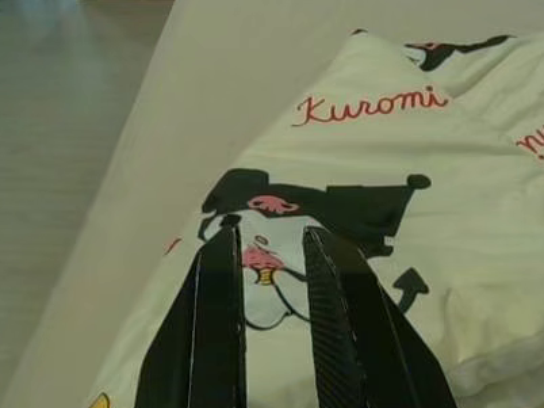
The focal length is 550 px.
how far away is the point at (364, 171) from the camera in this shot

51.7 cm

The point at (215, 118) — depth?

68.6 cm

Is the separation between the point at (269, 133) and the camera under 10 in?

no

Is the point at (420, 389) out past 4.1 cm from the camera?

yes

